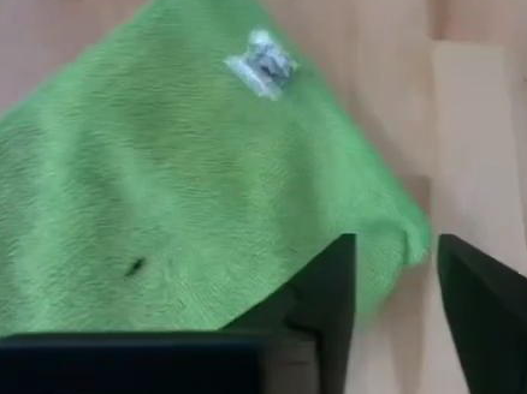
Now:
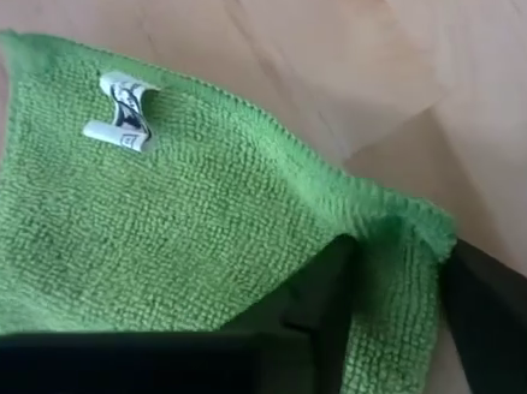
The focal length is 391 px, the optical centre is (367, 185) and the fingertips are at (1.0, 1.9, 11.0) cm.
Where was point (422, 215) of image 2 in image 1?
[414, 222]
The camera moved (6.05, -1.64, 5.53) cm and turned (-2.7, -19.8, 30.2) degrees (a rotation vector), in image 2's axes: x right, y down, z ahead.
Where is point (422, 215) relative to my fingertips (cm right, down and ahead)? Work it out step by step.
In image 1: (414, 222)
Lens distortion: small
Without the rotation = (414, 222) rotated by (2.7, 19.8, -30.2) degrees = (566, 138)
Shift in x = 566 - 422 = 144 px
Pixels from centre = 566 - 367 = 199 px
Depth = (focal length · move right - pixels from centre · move ahead) / shift = (391 · 6.05 - 199 · 5.53) / 144 = (2365.55 - 1100.47) / 144 = 1265.08 / 144 = 8.8 cm
Right of the camera = (x - centre x) · depth / focal length = (422 - 367) · 8.8 / 391 = 1.2 cm
Down from the camera = (y - centre y) · depth / focal length = (215 - 185) · 8.8 / 391 = 0.7 cm
From the fingertips = (right, down, depth) - fingertips = (1.2, 0.7, 8.8) - (1.0, 1.9, 11.0) = (0.2, -1.2, -2.2) cm
Between the fingers? no
